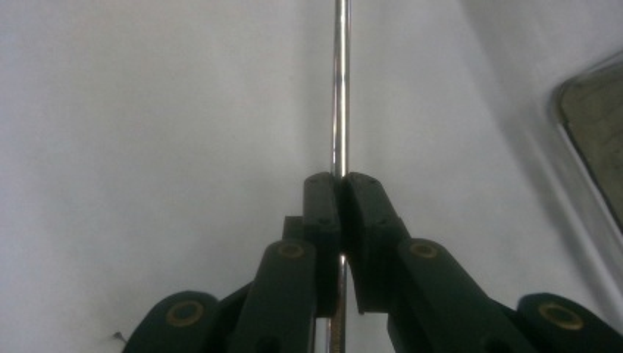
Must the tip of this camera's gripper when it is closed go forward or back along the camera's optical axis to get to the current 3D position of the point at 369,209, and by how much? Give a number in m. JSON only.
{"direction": "back", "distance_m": 0.033}

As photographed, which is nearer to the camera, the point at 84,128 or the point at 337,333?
the point at 337,333

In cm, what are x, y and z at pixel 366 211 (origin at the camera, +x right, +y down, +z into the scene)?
(1.4, 0.8, 7.9)

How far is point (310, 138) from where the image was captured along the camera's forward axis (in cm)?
12.8

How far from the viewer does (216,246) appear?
5.04 inches

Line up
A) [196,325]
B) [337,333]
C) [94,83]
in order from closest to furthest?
[196,325]
[337,333]
[94,83]

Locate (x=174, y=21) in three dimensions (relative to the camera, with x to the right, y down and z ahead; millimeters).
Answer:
(-54, -61, 125)

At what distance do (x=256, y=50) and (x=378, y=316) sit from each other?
4.50 inches

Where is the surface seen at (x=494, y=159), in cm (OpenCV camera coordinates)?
(7.5, -0.7, 13.0)

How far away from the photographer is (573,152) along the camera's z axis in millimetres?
130

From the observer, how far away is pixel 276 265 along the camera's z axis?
63mm

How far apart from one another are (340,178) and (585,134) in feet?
0.314

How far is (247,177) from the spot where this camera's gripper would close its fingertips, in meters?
0.038

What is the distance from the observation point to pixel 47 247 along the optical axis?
126mm

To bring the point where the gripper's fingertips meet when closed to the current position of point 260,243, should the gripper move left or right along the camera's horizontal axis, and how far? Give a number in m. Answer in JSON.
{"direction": "left", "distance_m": 0.029}

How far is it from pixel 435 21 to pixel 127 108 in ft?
0.420

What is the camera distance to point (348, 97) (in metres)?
0.127

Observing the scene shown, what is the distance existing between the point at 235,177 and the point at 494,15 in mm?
123

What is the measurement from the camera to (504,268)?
132mm

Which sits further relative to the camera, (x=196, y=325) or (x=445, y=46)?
(x=445, y=46)

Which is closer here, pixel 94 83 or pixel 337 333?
pixel 337 333

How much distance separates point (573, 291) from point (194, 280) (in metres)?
0.157

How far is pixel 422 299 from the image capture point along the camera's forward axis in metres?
0.055

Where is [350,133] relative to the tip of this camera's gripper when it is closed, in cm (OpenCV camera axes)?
(0.7, -2.4, 1.5)

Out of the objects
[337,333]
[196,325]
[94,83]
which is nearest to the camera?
[196,325]

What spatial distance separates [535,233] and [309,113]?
0.106 meters

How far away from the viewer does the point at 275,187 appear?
128 mm
